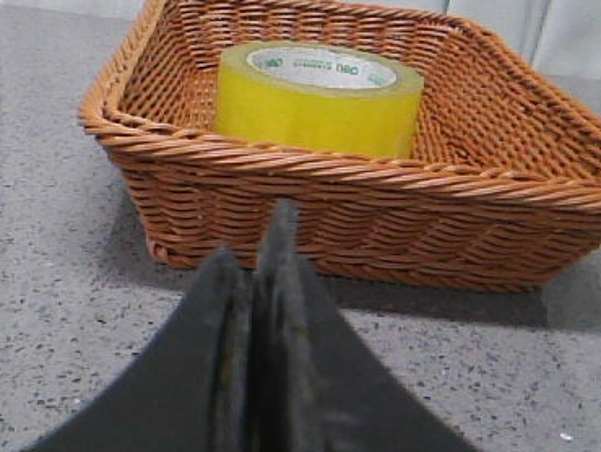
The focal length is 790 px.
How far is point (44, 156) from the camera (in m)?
0.433
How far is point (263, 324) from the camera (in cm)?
10.7
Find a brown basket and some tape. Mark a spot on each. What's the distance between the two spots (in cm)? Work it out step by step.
Brown basket: pixel (518, 181), depth ≈ 29.9 cm
Tape: pixel (317, 96), depth ≈ 37.9 cm
Gap in the image plane ≈ 7.8 cm
Depth gap = 37.9 − 29.9 = 8.0 cm
Total distance = √(gap in the image plane² + depth gap²) = √(7.8² + 8.0²) = 11.2 cm
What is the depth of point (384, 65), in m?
0.449
